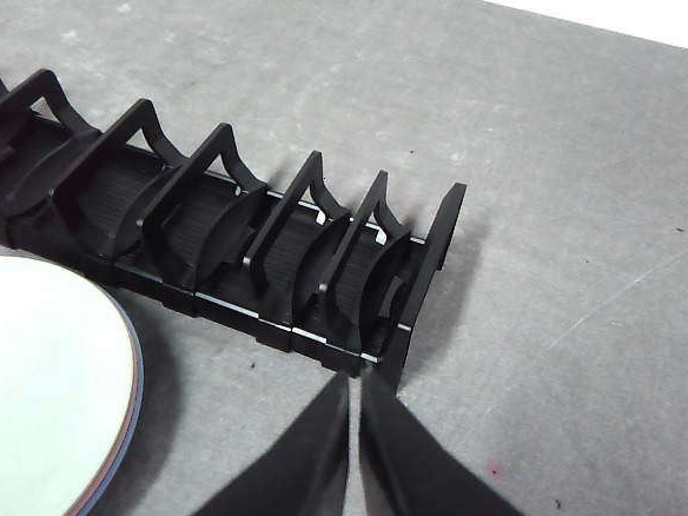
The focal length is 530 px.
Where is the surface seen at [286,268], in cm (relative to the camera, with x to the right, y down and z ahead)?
(-4.0, 0.7, 37.2)

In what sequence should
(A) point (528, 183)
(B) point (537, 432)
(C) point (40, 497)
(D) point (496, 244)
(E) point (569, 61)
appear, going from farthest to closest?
1. (E) point (569, 61)
2. (A) point (528, 183)
3. (D) point (496, 244)
4. (B) point (537, 432)
5. (C) point (40, 497)

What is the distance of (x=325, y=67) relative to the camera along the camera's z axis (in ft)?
1.806

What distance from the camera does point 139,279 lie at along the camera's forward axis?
356 millimetres

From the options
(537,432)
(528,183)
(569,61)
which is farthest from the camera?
(569,61)

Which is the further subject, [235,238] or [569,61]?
[569,61]

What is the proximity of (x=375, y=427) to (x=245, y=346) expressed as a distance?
0.886 feet

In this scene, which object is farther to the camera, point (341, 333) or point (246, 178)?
point (246, 178)

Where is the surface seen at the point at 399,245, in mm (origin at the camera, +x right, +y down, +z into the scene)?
(40, -9, 377)

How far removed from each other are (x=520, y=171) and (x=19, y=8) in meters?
0.572

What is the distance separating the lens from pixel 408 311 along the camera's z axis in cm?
28.0

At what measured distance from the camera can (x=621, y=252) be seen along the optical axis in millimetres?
411

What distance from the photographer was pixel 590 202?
0.443m

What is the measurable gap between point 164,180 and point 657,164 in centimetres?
42.1

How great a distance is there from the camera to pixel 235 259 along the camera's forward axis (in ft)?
1.244

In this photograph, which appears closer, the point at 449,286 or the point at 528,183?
the point at 449,286

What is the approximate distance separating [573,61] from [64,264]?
20.79 inches

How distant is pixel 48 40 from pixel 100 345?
15.81 inches

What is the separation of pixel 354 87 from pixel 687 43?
0.387 m

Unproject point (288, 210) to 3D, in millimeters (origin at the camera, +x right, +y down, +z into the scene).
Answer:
(-35, -30, 331)

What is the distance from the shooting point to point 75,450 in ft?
0.991

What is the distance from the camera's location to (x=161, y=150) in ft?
1.292

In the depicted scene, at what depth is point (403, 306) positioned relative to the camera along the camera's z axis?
291 mm
